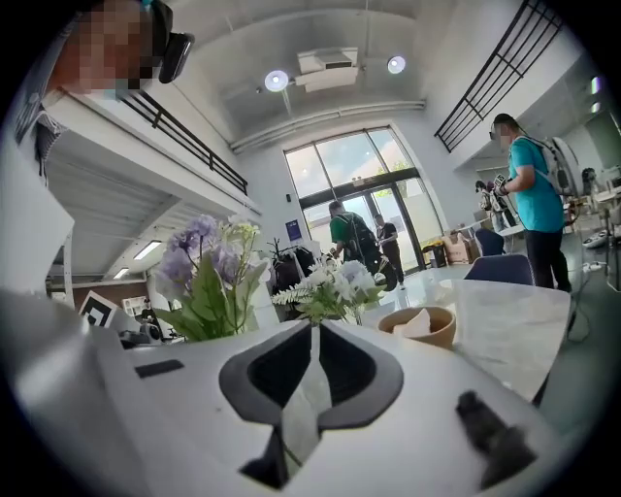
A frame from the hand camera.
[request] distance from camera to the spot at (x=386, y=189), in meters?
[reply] 3.70
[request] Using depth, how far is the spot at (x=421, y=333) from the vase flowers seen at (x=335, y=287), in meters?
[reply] 0.25
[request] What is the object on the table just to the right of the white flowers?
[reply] It is a tan bowl with something white, like a crumpled tissue, inside it.
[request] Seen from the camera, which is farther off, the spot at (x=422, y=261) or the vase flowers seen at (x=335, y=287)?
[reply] spot at (x=422, y=261)
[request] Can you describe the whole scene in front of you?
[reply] I'm looking into a bright, high-ceilinged room with tall windows and glass doors at the far end and black railings along the upper levels. Purple and white flowers are close in front of me, near a pale table. Several people are around the room, including one in a teal shirt wearing a backpack on the right.
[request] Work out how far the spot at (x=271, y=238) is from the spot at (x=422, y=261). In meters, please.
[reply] 4.00
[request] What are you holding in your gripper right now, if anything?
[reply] I don't appear to be holding anything in my gripper.
